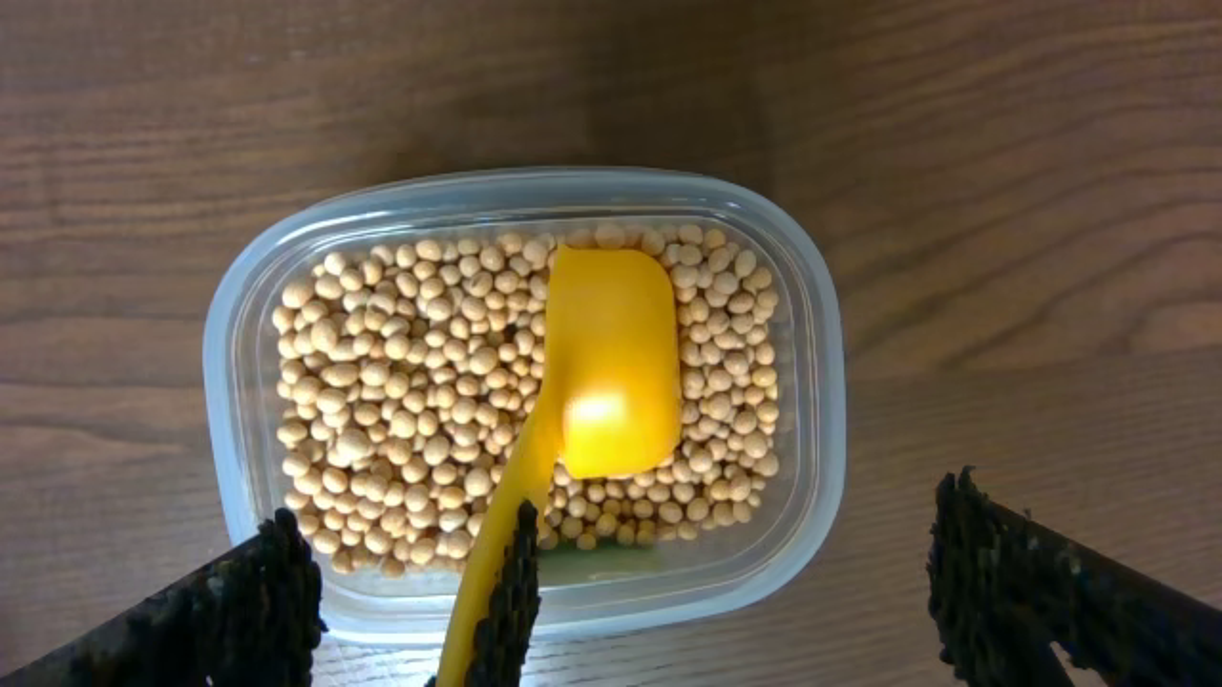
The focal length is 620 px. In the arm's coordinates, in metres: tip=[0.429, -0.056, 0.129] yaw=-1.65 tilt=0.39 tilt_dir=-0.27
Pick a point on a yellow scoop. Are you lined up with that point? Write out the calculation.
Yellow scoop: pixel (604, 416)
Where the gripper would land: (587, 467)
Gap right in the picture ≈ 0.004 m
Gap up in the picture ≈ 0.013 m
Picture right, in the arm's axes = (cos(yaw), sin(yaw)) = (cos(-1.65), sin(-1.65)) = (-0.079, -0.997)
Picture up, in the arm's axes = (-sin(yaw), cos(yaw)) = (0.997, -0.079)
Move = gap right * picture right + gap up * picture up = 0.004 * (-0.079, -0.997) + 0.013 * (0.997, -0.079) = (0.013, -0.005) m
New position = tip + move = (0.429, -0.056) + (0.013, -0.005) = (0.442, -0.061) m
Length of the move = sqrt(0.013^2 + (-0.005)^2) = 0.014 m
Lined up (within 0.02 m)? 0.014 < 0.02, so yes
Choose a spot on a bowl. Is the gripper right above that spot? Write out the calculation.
Bowl: pixel (617, 590)
Where the gripper would land: (587, 467)
Gap right in the picture ≈ 0.009 m
Gap up in the picture ≈ -0.036 m
Picture right, in the arm's axes = (cos(yaw), sin(yaw)) = (cos(-1.65), sin(-1.65)) = (-0.079, -0.997)
Picture up, in the arm's axes = (-sin(yaw), cos(yaw)) = (0.997, -0.079)
Move = gap right * picture right + gap up * picture up = 0.009 * (-0.079, -0.997) + (-0.036) * (0.997, -0.079) = (-0.037, -0.006) m
New position = tip + move = (0.429, -0.056) + (-0.037, -0.006) = (0.392, -0.062) m
Length of the move = sqrt((-0.037)^2 + (-0.006)^2) = 0.037 m
Lined up (within 0.02 m)? 0.037 >= 0.02, so no
